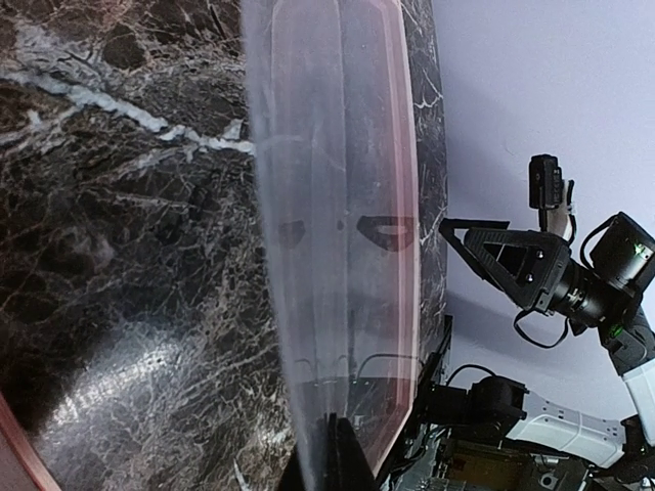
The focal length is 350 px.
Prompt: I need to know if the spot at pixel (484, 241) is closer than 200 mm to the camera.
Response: No

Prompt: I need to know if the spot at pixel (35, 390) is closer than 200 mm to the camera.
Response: Yes

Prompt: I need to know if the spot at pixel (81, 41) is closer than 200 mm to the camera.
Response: Yes

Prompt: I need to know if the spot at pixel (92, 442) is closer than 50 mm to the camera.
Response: No

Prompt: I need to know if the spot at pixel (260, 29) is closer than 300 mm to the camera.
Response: Yes

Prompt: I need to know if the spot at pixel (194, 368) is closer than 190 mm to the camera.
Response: Yes

